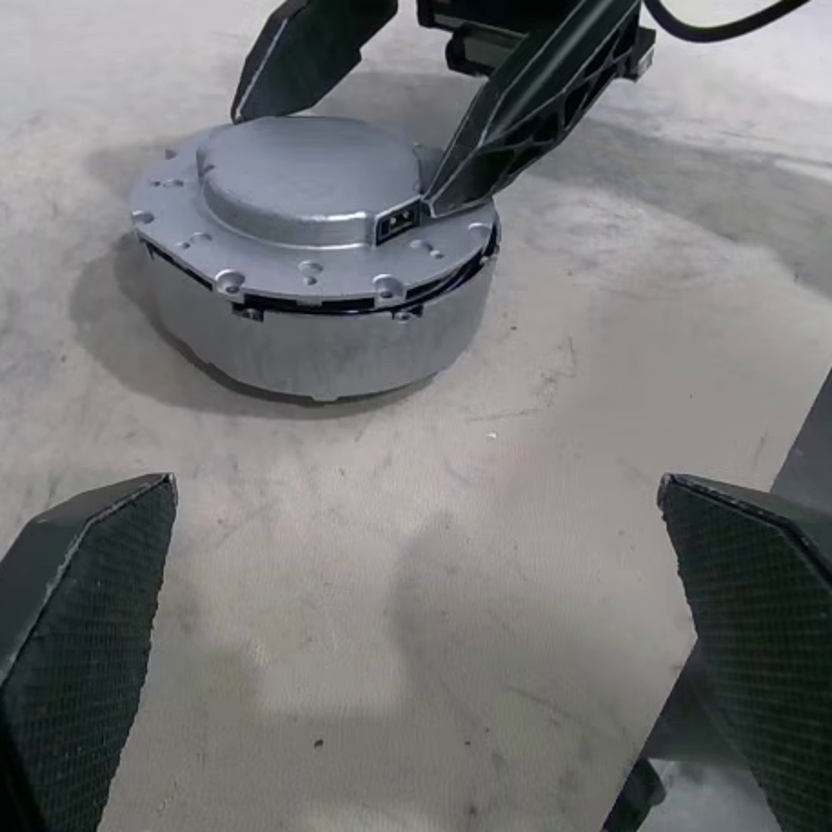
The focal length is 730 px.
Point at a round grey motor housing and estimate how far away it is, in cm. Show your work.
Pixel: (307, 277)
Endpoints: (157, 281), (498, 227)
Size in pixels = √((498 − 157)² + (281 − 227)²) = 345 px
Real size ≈ 8.3 cm
Distance = focal length × real size ÷ size in pixels = 730 × 8.3 ÷ 345 = 17.6 cm
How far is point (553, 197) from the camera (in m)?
0.266
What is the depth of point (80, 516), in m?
0.078
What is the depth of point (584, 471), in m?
0.177
